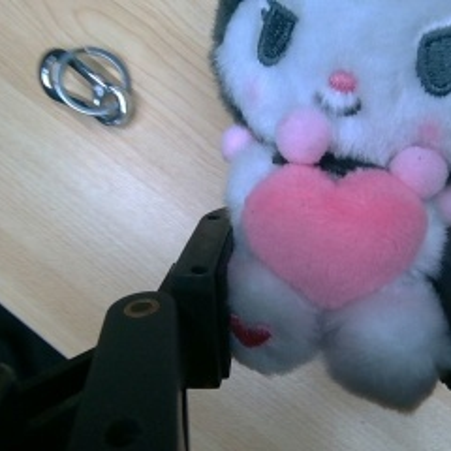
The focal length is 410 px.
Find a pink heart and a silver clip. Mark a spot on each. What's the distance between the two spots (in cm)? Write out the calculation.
Pink heart: pixel (335, 230), depth ≈ 5.8 cm
Silver clip: pixel (108, 106), depth ≈ 17.9 cm
Gap across the image ≈ 10.1 cm
Depth gap = 17.9 - 5.8 = 12.1 cm
Total distance = √(gap across the image² + depth gap²) = √(10.1² + 12.1²) = 15.8 cm
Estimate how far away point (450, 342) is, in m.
0.074
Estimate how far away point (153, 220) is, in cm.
18.5
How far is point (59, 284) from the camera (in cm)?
19.3
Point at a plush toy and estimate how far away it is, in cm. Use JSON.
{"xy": [388, 93], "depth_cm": 5.9}
